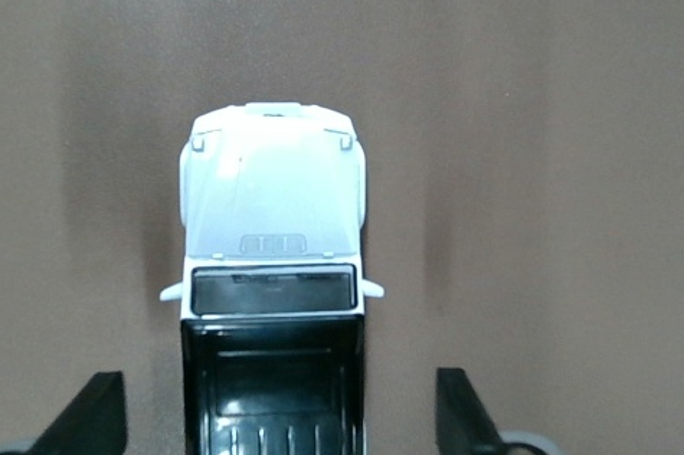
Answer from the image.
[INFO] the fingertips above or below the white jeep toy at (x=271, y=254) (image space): below
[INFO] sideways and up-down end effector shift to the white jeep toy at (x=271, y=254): left 0.1 inches, up 1.7 inches
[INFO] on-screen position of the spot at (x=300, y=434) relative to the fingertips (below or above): below
